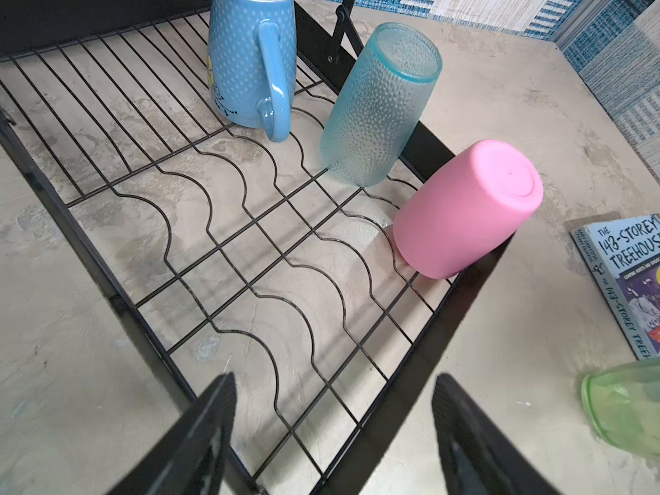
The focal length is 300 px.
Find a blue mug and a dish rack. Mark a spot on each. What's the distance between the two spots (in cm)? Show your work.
Blue mug: at (251, 63), depth ≈ 23.9 cm
Dish rack: at (251, 273), depth ≈ 23.8 cm
Offset in the image plane ≈ 15.8 cm
Depth offset = 23.9 - 23.8 = 0.1 cm
Total distance = sqrt(offset in the image plane^2 + depth offset^2) = sqrt(15.8^2 + 0.1^2) = 15.8 cm
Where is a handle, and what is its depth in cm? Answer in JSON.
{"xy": [275, 107], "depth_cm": 23.9}
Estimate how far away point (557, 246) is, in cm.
37.8
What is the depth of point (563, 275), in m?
0.358
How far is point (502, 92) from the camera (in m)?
0.503
